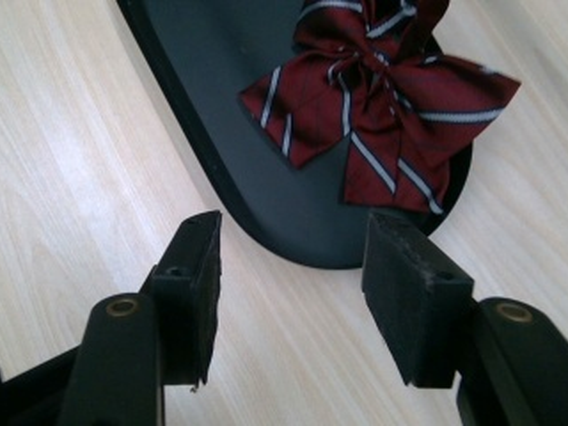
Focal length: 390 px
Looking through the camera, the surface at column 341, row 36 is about 22.4 centimeters away.
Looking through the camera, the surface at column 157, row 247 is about 24.6 centimeters away.
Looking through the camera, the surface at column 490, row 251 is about 25.4 centimeters away.
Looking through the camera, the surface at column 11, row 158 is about 24.8 centimeters away.
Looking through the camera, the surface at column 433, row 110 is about 20.5 centimeters away.
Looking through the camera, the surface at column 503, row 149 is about 26.1 centimeters away.
